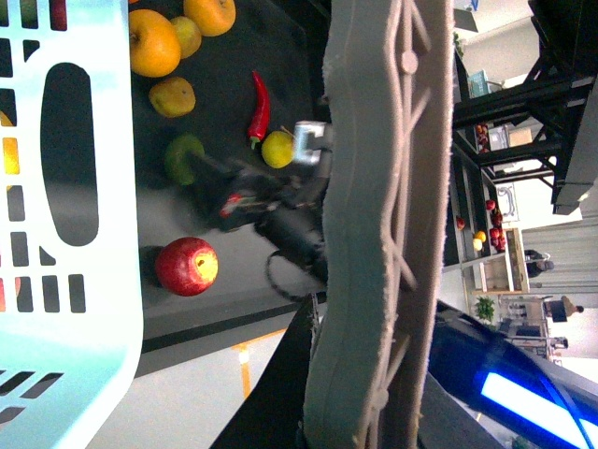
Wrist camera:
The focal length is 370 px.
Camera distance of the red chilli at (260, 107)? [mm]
729

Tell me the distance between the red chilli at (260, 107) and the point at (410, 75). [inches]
27.7

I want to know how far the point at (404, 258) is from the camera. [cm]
6.6

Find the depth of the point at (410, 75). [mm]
65

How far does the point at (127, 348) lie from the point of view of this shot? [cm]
22.3

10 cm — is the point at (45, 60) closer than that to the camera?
no

